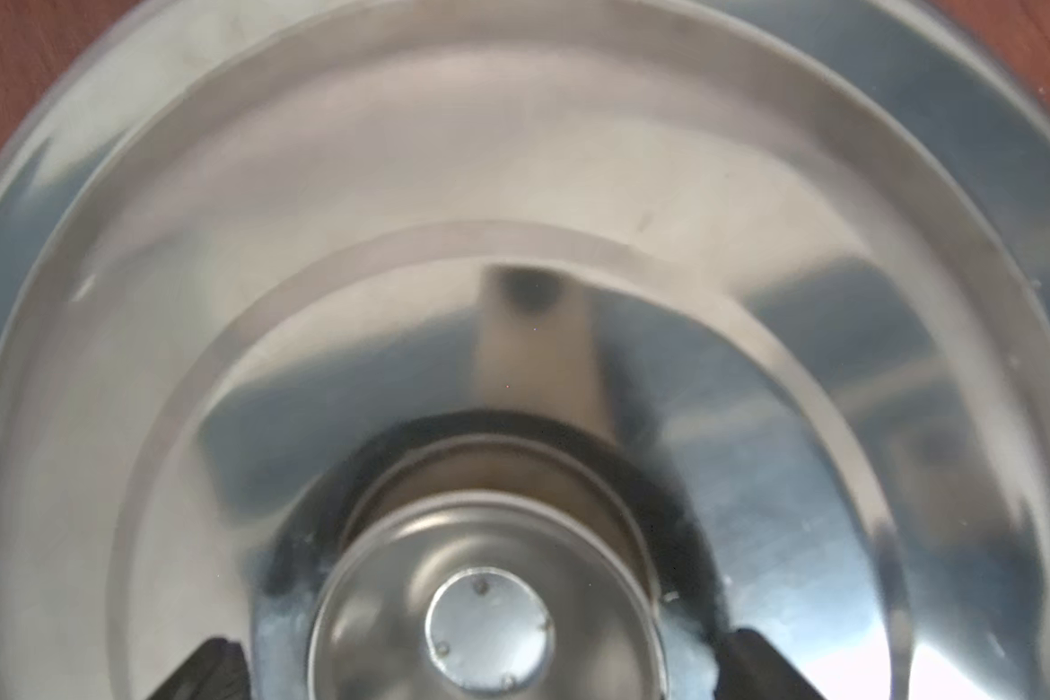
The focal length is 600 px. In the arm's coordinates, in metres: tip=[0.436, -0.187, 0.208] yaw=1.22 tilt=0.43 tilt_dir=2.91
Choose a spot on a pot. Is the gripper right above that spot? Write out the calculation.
Pot: pixel (538, 206)
Spot straight below the gripper: (510, 400)
Offset right in the picture ≈ 0.008 m
Offset up in the picture ≈ 0.067 m
Picture right, in the arm's axes = (cos(yaw), sin(yaw)) = (cos(1.22), sin(1.22)) = (0.344, 0.939)
Picture up, in the arm's axes = (-sin(yaw), cos(yaw)) = (-0.939, 0.344)
Move = offset right · picture right + offset up · picture up = 0.008 · (0.344, 0.939) + 0.067 · (-0.939, 0.344) = (-0.060, 0.031) m
Target = tip + move = (0.436, -0.187) + (-0.060, 0.031) = (0.376, -0.156) m
Distance to move = √((-0.060)² + 0.031²) = 0.068 m
Lined up (within 0.02 m)? 0.068 ≥ 0.02, so no
